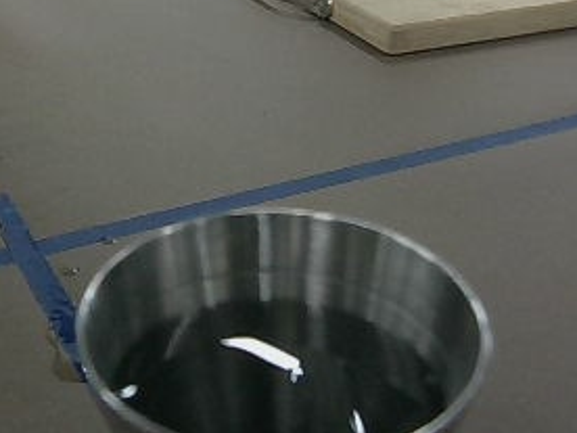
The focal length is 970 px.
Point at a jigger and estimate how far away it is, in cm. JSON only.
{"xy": [281, 385], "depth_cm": 18.6}
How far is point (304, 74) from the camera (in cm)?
50.1
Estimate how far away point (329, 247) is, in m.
0.190
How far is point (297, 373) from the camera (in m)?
0.186
